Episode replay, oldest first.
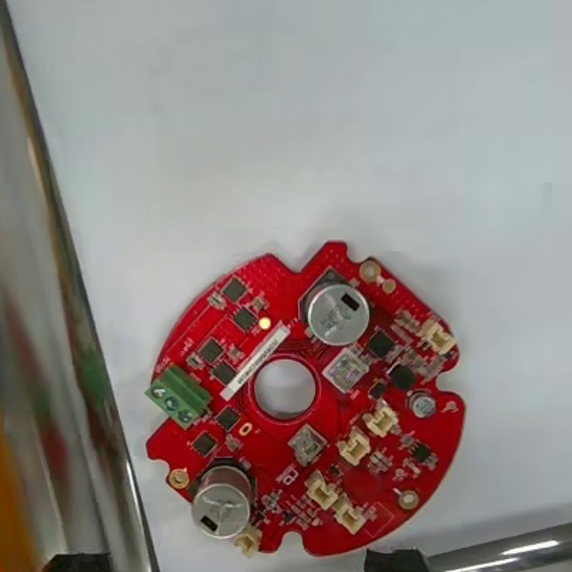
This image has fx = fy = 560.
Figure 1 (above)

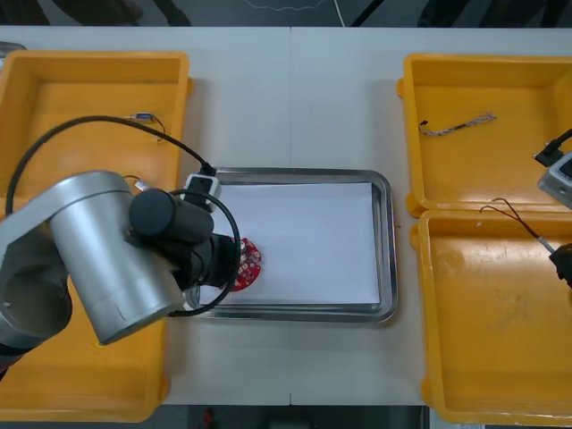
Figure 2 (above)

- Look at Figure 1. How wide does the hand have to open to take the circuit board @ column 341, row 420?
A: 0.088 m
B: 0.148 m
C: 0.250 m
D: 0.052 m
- A
